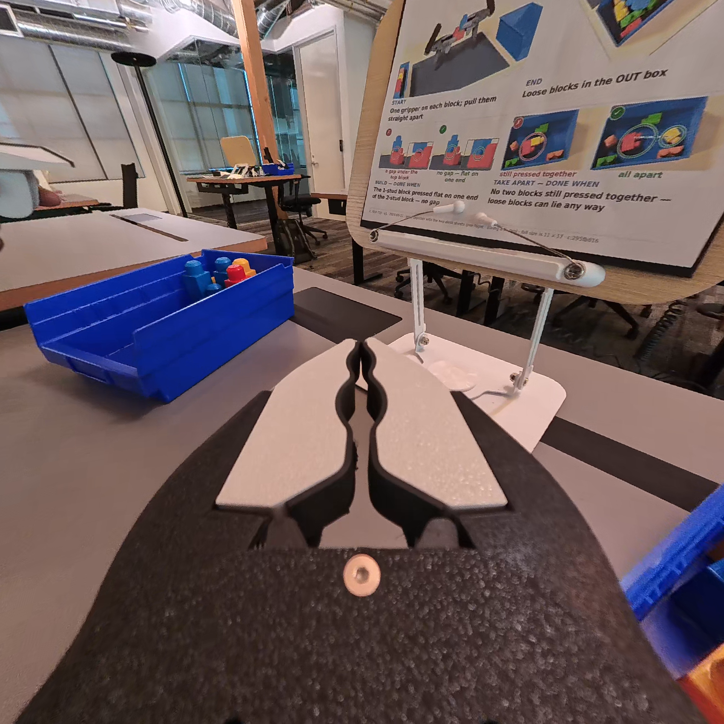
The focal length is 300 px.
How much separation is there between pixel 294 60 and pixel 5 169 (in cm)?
640.7

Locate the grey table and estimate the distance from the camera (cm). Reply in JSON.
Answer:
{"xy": [97, 450], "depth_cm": 30.8}

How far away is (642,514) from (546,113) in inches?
12.24

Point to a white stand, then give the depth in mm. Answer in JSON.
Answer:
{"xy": [490, 391], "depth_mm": 355}

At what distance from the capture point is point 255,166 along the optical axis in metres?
2.964

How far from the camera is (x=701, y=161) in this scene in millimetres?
172

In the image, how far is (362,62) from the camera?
432.7 centimetres

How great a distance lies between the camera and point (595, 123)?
0.665 feet

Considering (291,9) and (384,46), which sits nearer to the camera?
(384,46)

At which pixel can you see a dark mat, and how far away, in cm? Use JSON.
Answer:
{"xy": [344, 317], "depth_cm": 54.7}

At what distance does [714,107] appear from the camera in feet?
0.549

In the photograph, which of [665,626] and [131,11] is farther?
[131,11]

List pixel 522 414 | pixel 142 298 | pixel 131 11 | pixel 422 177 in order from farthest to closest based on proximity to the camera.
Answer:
1. pixel 131 11
2. pixel 142 298
3. pixel 522 414
4. pixel 422 177

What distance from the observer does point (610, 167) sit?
0.653ft

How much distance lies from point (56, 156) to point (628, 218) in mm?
475

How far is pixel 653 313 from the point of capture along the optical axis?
80.18 inches

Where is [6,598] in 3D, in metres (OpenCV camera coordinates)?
(-0.238, 0.158, 0.203)

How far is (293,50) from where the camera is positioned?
183.90 inches

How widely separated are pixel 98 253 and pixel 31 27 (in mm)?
6439

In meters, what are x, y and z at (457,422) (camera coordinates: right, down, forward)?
(0.027, 0.017, 0.084)

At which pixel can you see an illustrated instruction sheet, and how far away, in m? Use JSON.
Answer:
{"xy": [548, 129], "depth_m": 0.221}
